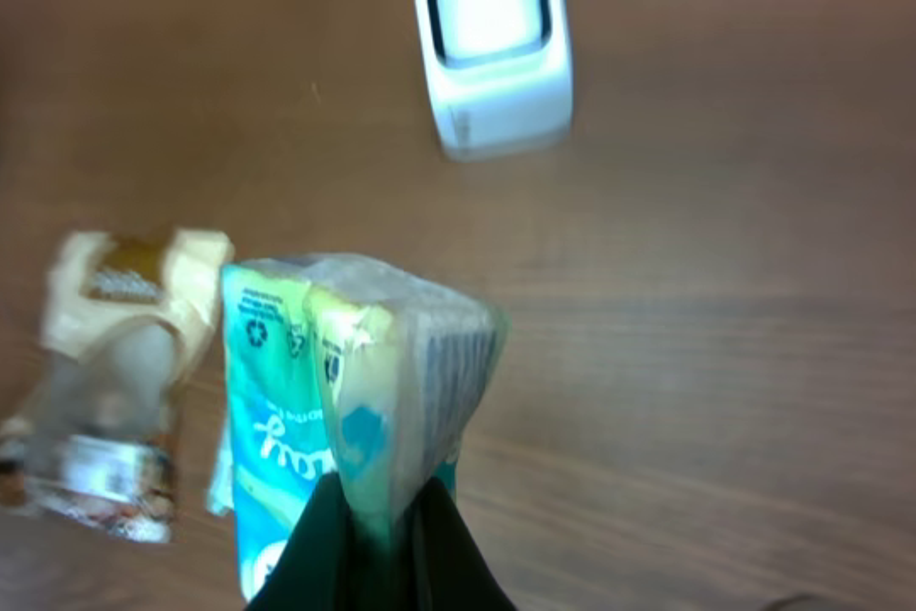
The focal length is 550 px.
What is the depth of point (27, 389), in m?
0.453
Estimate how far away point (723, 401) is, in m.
0.318
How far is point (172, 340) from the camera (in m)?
0.408
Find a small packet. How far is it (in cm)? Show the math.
Position in the image: (77, 464)
Edge pixels: (70, 517), (131, 240)
Apparent span = sqrt((131 - 70)^2 + (517 - 240)^2) = 284 px
Real span ≈ 20.7 cm
Depth = focal length * real span / apparent span = 550 * 20.7 / 284 = 40.1 cm
